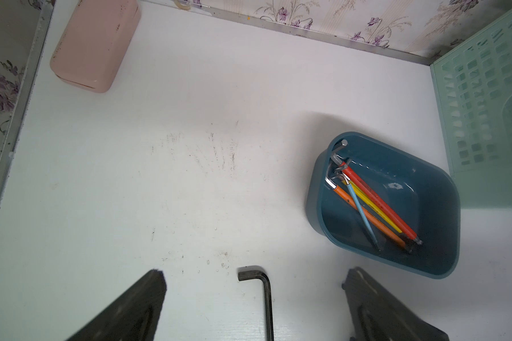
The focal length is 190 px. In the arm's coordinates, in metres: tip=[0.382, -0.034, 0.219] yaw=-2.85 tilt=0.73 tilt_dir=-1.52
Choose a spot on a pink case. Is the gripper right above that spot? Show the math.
Pink case: at (95, 44)
Where the gripper would land: (228, 236)
Error right in the picture ≈ -0.204 m
Error up in the picture ≈ 0.261 m
Picture right, in the arm's axes = (cos(yaw), sin(yaw)) = (cos(-2.85), sin(-2.85)) = (-0.958, -0.287)
Picture up, in the arm's axes = (-sin(yaw), cos(yaw)) = (0.287, -0.958)
Move = error right · picture right + error up · picture up = -0.204 · (-0.958, -0.287) + 0.261 · (0.287, -0.958) = (0.270, -0.191) m
Goal = tip + move = (0.382, -0.034) + (0.270, -0.191) = (0.652, -0.225) m
Length of the move = √(0.270² + (-0.191)²) = 0.331 m
Lined up (within 0.02 m)? 0.331 ≥ 0.02, so no
